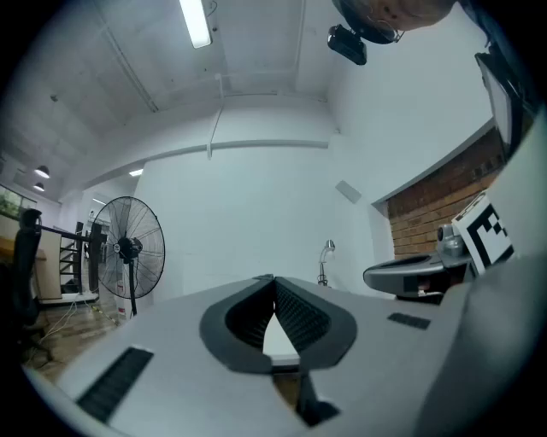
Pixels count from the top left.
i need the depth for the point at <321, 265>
About 83 centimetres from the camera.
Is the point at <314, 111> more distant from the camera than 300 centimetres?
Nope
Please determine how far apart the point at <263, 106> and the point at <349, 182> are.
That's roughly 139 centimetres.
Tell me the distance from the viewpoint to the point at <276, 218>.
The point at <276, 218> sits about 101 centimetres away.
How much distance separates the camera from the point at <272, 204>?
That's 104 centimetres.
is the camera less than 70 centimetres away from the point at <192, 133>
Nope
